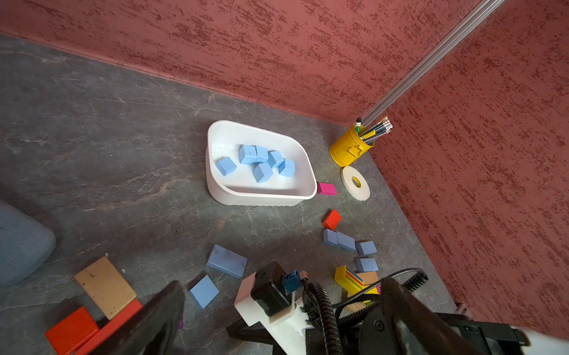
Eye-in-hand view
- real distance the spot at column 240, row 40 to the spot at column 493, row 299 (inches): 39.6
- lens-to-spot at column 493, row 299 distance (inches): 24.2
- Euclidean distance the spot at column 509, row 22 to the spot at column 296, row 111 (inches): 26.3
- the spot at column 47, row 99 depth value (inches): 12.4
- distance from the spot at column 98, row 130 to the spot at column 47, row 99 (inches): 3.2
